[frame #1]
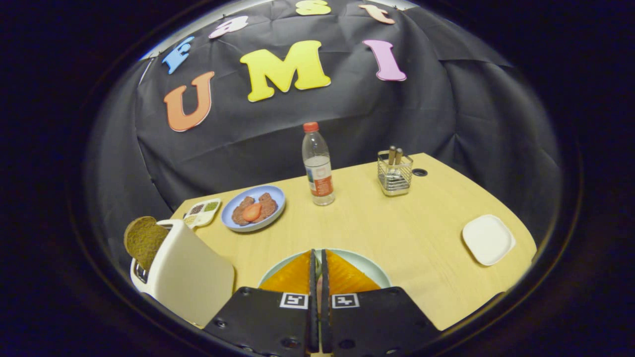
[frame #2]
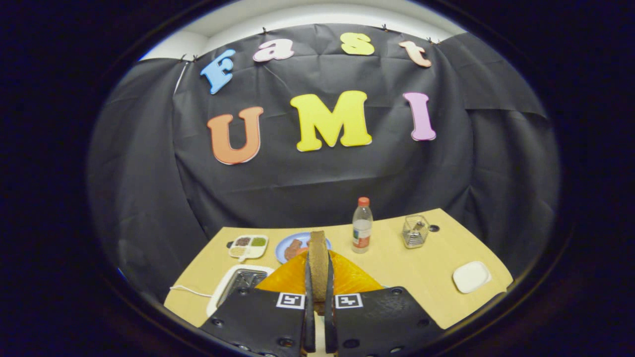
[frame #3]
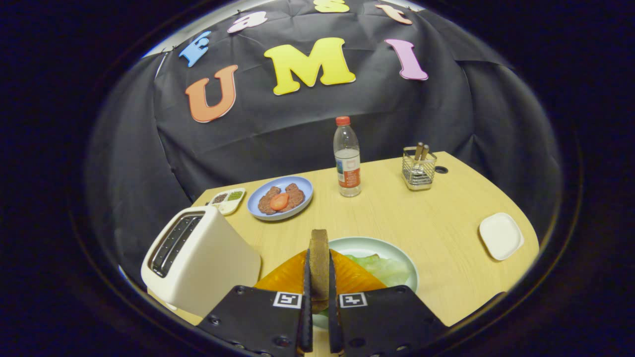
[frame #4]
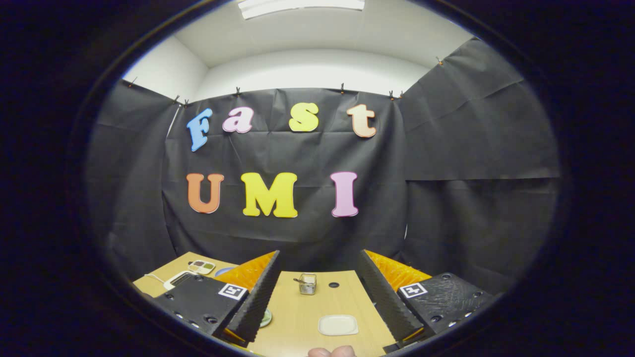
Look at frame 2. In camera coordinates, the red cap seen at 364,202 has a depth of 452mm.
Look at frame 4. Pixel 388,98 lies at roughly 985mm from the camera.
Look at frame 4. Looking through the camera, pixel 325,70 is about 1003mm away.
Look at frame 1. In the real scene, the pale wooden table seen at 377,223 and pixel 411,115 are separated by 668mm, point to point.
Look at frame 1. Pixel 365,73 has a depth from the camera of 527mm.
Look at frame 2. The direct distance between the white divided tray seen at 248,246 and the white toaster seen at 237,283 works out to 348mm.
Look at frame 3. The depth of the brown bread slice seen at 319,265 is 105mm.
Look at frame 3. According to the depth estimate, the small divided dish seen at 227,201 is 508mm from the camera.
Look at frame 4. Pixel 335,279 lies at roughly 710mm from the camera.
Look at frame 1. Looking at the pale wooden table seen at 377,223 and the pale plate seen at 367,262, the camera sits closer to the pale plate.
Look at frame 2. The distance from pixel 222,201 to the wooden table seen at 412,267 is 953mm.
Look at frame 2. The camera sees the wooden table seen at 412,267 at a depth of 368mm.
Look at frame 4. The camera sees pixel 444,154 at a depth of 609mm.
